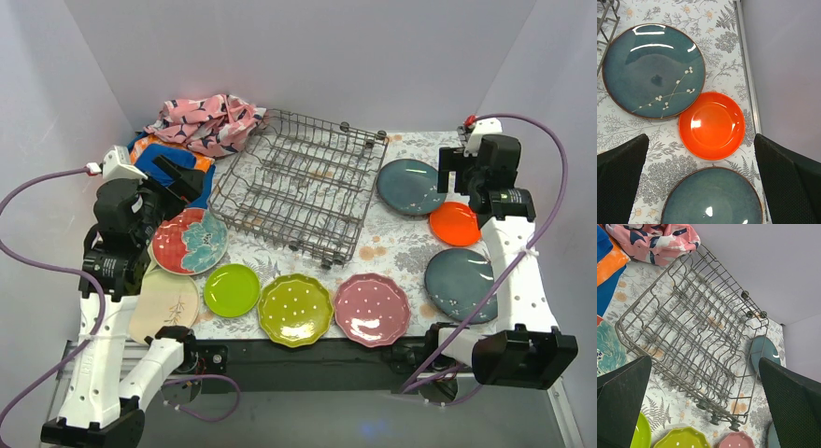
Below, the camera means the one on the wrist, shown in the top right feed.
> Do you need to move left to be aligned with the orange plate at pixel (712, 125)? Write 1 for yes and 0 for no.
0
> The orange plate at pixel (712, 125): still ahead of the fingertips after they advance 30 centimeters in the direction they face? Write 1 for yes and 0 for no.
0
